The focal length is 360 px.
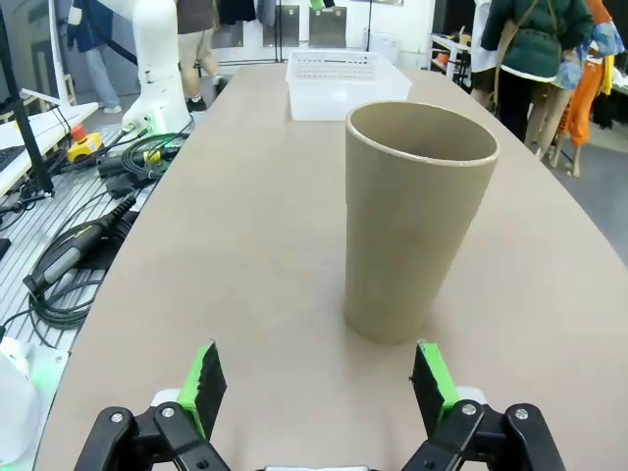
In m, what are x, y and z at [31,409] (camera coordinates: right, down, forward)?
(-0.353, 0.200, 0.310)

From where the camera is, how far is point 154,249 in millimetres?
338

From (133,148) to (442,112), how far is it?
0.752 metres

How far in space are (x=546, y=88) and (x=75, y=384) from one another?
2409mm

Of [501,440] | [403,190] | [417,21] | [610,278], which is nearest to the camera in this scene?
[501,440]

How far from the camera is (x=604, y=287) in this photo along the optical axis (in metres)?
0.306

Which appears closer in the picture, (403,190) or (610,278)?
(403,190)

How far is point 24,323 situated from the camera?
1.358 feet

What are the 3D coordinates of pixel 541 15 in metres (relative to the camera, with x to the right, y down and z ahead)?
(1.147, -1.187, 1.258)

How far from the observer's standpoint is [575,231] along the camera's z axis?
1.242ft

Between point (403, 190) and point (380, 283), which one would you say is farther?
point (380, 283)

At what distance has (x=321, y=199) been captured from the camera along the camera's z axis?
15.97 inches

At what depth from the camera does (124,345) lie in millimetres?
253

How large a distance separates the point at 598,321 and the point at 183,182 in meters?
0.506

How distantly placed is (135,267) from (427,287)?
0.869ft

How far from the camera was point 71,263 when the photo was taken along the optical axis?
0.468m

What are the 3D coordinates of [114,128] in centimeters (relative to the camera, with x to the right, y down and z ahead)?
(-62.4, -37.7, 94.4)

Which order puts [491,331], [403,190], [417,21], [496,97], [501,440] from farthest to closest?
[417,21]
[496,97]
[491,331]
[403,190]
[501,440]

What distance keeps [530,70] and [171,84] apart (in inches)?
65.91

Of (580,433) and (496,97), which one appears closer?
(580,433)

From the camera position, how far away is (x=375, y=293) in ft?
0.748

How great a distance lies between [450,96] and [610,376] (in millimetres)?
718

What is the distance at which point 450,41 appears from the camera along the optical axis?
2559 mm
